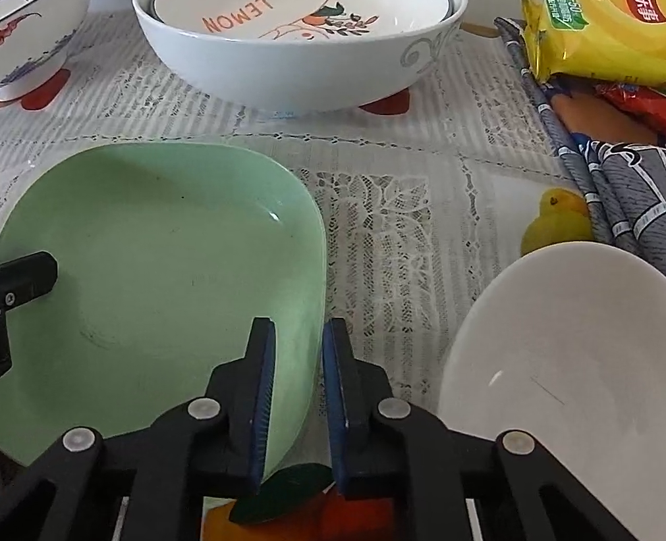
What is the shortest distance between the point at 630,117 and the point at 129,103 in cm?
37.6

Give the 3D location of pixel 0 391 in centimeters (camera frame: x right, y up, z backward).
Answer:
(-12.5, -5.1, -11.2)

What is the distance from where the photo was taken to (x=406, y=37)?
0.148m

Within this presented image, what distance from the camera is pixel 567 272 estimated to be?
120mm

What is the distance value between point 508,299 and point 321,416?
0.079 m

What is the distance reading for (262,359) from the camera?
0.096 metres

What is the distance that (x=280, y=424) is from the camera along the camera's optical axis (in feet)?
0.441

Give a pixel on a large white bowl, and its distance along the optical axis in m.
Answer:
(291,64), 0.150 m

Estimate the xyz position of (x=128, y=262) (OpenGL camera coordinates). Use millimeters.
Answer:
(-89, 2, -161)

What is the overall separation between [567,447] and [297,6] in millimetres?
319

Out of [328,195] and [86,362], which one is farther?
[328,195]

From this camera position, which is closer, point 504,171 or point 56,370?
point 56,370

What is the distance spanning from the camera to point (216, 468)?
0.066 m

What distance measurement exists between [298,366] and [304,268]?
39mm

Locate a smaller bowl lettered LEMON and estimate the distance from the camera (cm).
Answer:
(291, 4), 25.3 cm

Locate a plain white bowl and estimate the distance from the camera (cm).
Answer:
[581, 393], 15.2 cm

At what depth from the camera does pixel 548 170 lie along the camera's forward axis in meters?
0.214

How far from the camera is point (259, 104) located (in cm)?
18.5

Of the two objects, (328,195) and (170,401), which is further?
(328,195)

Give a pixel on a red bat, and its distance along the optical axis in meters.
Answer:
(4, 33), 0.148 meters

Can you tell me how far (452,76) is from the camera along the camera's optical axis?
0.820 ft

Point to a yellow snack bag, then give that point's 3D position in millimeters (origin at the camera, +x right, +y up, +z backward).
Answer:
[620,31], at (203, 153, -188)
